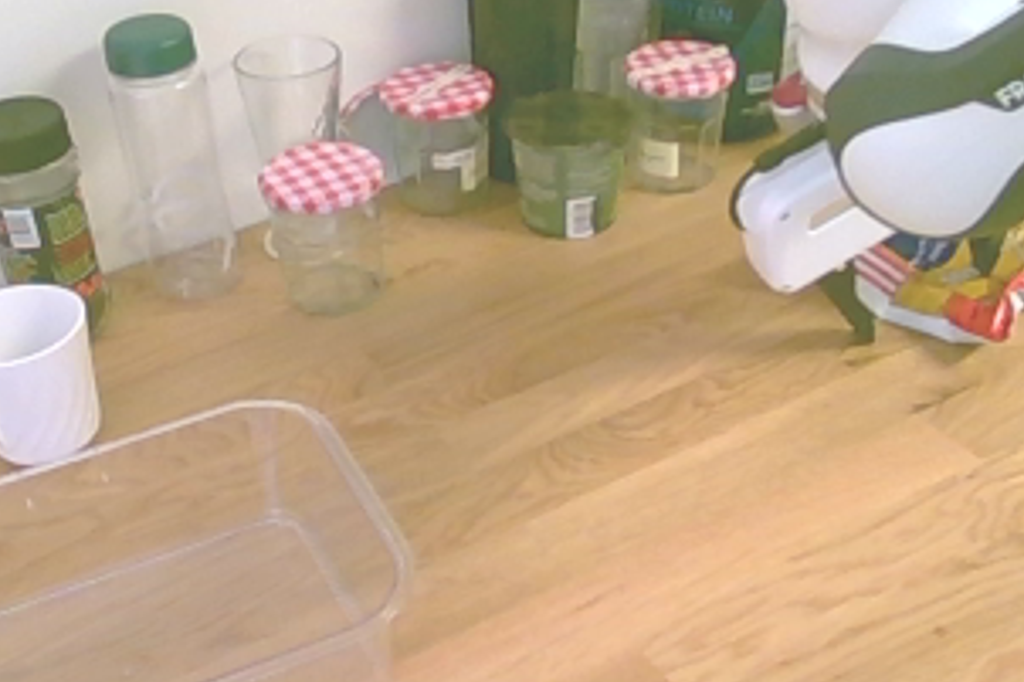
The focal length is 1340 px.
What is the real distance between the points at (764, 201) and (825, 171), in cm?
3.5
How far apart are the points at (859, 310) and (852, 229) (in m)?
0.080
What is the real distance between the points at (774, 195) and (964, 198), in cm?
18.4
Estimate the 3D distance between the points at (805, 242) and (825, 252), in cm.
1.9
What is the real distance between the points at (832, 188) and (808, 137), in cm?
3.1
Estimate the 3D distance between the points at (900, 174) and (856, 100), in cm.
3.6
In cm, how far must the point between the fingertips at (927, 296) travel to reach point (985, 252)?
4.3
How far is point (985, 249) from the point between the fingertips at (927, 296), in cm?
4.5
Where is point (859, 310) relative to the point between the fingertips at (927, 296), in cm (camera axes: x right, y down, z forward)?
-5.4, 1.0, -3.4
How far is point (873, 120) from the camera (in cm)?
55.1
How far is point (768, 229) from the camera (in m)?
0.731
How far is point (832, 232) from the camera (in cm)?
75.0
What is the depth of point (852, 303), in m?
0.810
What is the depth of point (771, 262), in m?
0.750
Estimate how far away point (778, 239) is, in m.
0.738
